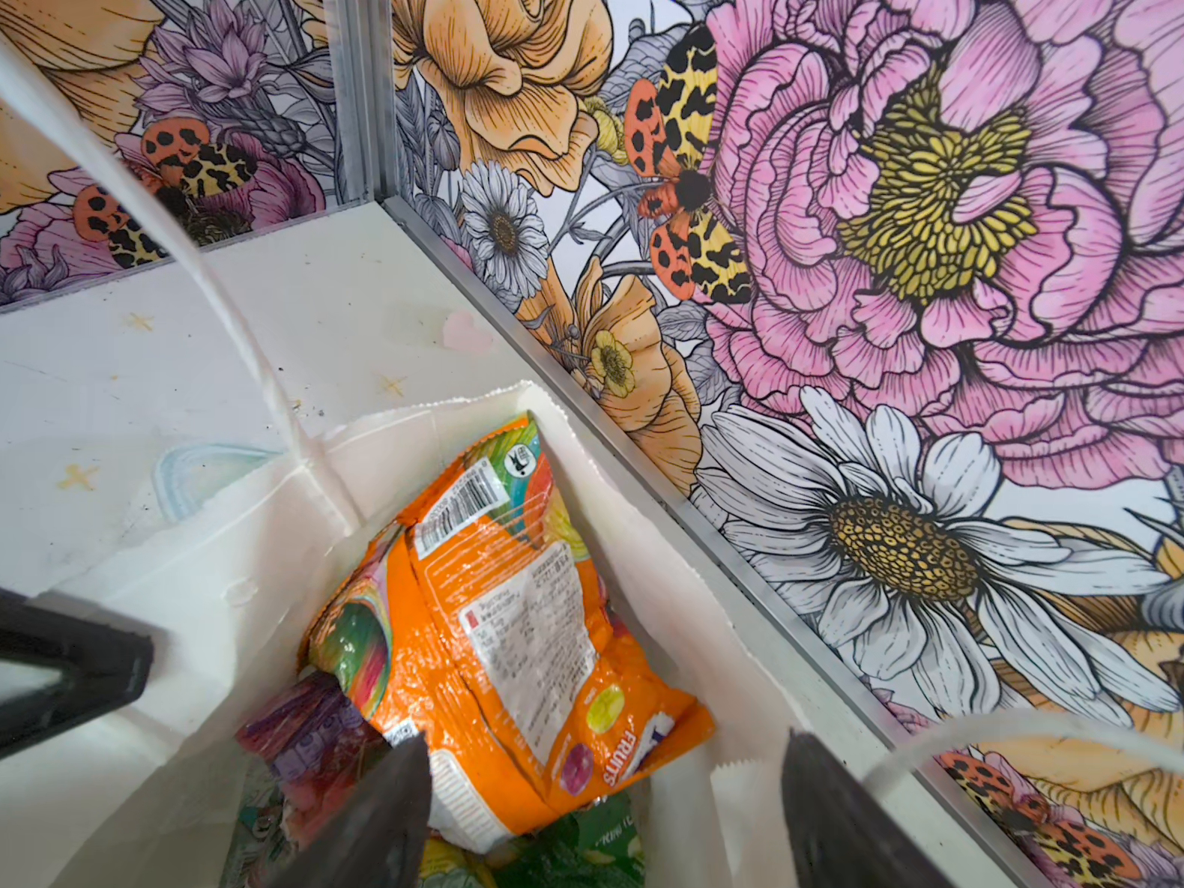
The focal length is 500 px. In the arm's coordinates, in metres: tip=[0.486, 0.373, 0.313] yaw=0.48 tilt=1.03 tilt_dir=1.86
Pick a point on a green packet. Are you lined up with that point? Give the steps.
Green packet: pixel (579, 856)
Where the gripper would land if lowered straight down: (524, 777)
Error right in the picture ~ 0.033 m
Error up in the picture ~ -0.025 m
Picture right, in the arm's axes = (cos(yaw), sin(yaw)) = (cos(0.48), sin(0.48)) = (0.887, 0.462)
Picture up, in the arm's axes = (-sin(yaw), cos(yaw)) = (-0.462, 0.887)
Move = error right * picture right + error up * picture up = 0.033 * (0.887, 0.462) + (-0.025) * (-0.462, 0.887) = (0.041, -0.007) m
Target = tip + move = (0.486, 0.373) + (0.041, -0.007) = (0.527, 0.366) m
Distance to move = sqrt(0.041**2 + (-0.007)**2) = 0.042 m
Lined up (within 0.02 m)? 0.042 >= 0.02, so no
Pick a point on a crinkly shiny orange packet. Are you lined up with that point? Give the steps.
Crinkly shiny orange packet: pixel (494, 622)
Where the gripper would land if lowered straight down: (524, 777)
Error right in the picture ~ -0.017 m
Error up in the picture ~ 0.041 m
Picture right, in the arm's axes = (cos(yaw), sin(yaw)) = (cos(0.48), sin(0.48)) = (0.887, 0.462)
Picture up, in the arm's axes = (-sin(yaw), cos(yaw)) = (-0.462, 0.887)
Move = error right * picture right + error up * picture up = -0.017 * (0.887, 0.462) + 0.041 * (-0.462, 0.887) = (-0.034, 0.029) m
Target = tip + move = (0.486, 0.373) + (-0.034, 0.029) = (0.452, 0.402) m
Distance to move = sqrt((-0.034)**2 + 0.029**2) = 0.045 m
Lined up (within 0.02 m)? 0.045 >= 0.02, so no
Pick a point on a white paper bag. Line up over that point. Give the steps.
White paper bag: pixel (215, 584)
Where the gripper would land if lowered straight down: (524, 777)
Error right in the picture ~ -0.092 m
Error up in the picture ~ 0.041 m
Picture right, in the arm's axes = (cos(yaw), sin(yaw)) = (cos(0.48), sin(0.48)) = (0.887, 0.462)
Picture up, in the arm's axes = (-sin(yaw), cos(yaw)) = (-0.462, 0.887)
Move = error right * picture right + error up * picture up = -0.092 * (0.887, 0.462) + 0.041 * (-0.462, 0.887) = (-0.101, -0.006) m
Target = tip + move = (0.486, 0.373) + (-0.101, -0.006) = (0.385, 0.367) m
Distance to move = sqrt((-0.101)**2 + (-0.006)**2) = 0.101 m
Already lined up (within 0.02 m)? 0.101 >= 0.02, so no
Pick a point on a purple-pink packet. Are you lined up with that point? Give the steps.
Purple-pink packet: pixel (315, 734)
Where the gripper would land if lowered straight down: (524, 777)
Error right in the picture ~ -0.072 m
Error up in the picture ~ 0.014 m
Picture right, in the arm's axes = (cos(yaw), sin(yaw)) = (cos(0.48), sin(0.48)) = (0.887, 0.462)
Picture up, in the arm's axes = (-sin(yaw), cos(yaw)) = (-0.462, 0.887)
Move = error right * picture right + error up * picture up = -0.072 * (0.887, 0.462) + 0.014 * (-0.462, 0.887) = (-0.070, -0.021) m
Target = tip + move = (0.486, 0.373) + (-0.070, -0.021) = (0.416, 0.352) m
Distance to move = sqrt((-0.070)**2 + (-0.021)**2) = 0.073 m
Lined up (within 0.02 m)? 0.073 >= 0.02, so no
